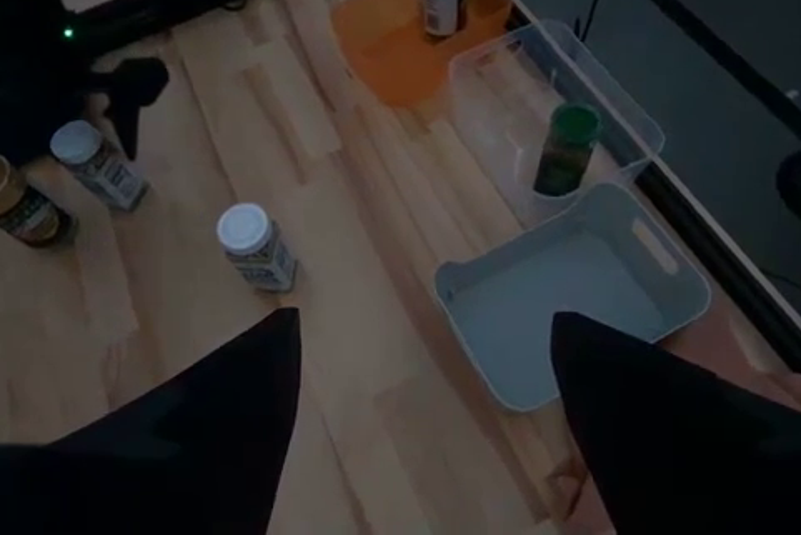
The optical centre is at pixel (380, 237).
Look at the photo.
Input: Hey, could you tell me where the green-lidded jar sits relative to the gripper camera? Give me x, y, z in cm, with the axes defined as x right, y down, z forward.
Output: (16.5, -10.6, 47.7)
